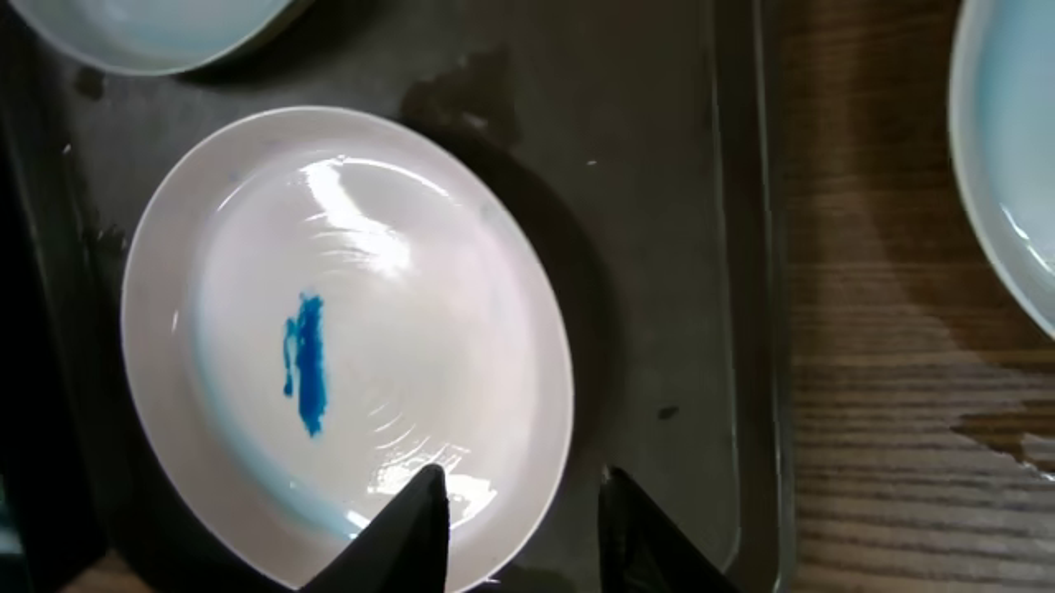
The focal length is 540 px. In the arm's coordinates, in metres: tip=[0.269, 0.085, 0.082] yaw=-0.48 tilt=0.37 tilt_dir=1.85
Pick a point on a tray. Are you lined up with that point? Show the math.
Tray: at (590, 98)
Going straight down, the gripper lands at: (593, 357)
Offset right in the picture ≈ -0.003 m
Offset up in the picture ≈ 0.084 m
Picture right, in the arm's axes = (cos(yaw), sin(yaw)) = (cos(-0.48), sin(-0.48)) = (0.887, -0.462)
Picture up, in the arm's axes = (-sin(yaw), cos(yaw)) = (0.462, 0.887)
Move = offset right * picture right + offset up * picture up = -0.003 * (0.887, -0.462) + 0.084 * (0.462, 0.887) = (0.036, 0.076) m
New position = tip + move = (0.269, 0.085) + (0.036, 0.076) = (0.305, 0.161) m
Length of the move = sqrt(0.036^2 + 0.076^2) = 0.084 m
Lined up (within 0.02 m)? 0.084 >= 0.02, so no
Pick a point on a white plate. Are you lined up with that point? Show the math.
White plate: at (317, 208)
Going straight down, the gripper lands at: (593, 357)
Offset right in the picture ≈ -0.105 m
Offset up in the picture ≈ 0.049 m
Picture right, in the arm's axes = (cos(yaw), sin(yaw)) = (cos(-0.48), sin(-0.48)) = (0.887, -0.462)
Picture up, in the arm's axes = (-sin(yaw), cos(yaw)) = (0.462, 0.887)
Move = offset right * picture right + offset up * picture up = -0.105 * (0.887, -0.462) + 0.049 * (0.462, 0.887) = (-0.070, 0.092) m
New position = tip + move = (0.269, 0.085) + (-0.070, 0.092) = (0.199, 0.177) m
Length of the move = sqrt((-0.070)^2 + 0.092^2) = 0.116 m
Lined up (within 0.02 m)? 0.116 >= 0.02, so no
